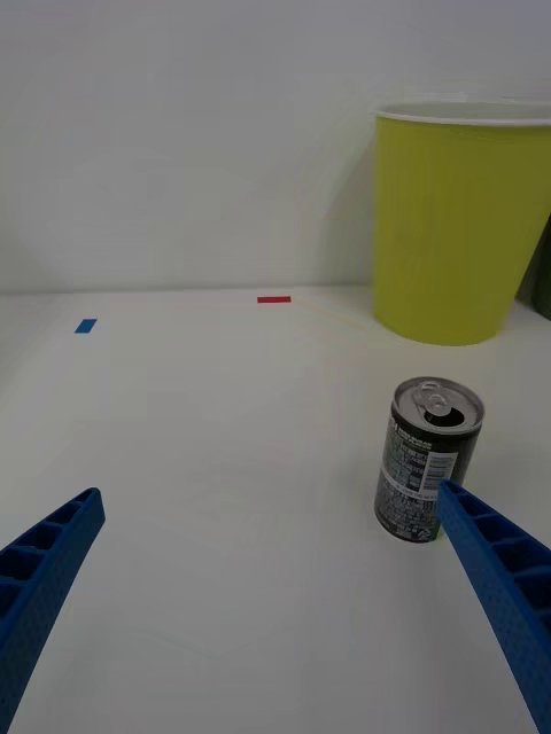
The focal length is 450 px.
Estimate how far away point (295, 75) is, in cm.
50.3
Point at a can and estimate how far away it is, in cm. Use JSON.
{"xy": [429, 431], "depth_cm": 24.8}
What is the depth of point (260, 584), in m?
0.27
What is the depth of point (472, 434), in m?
0.25
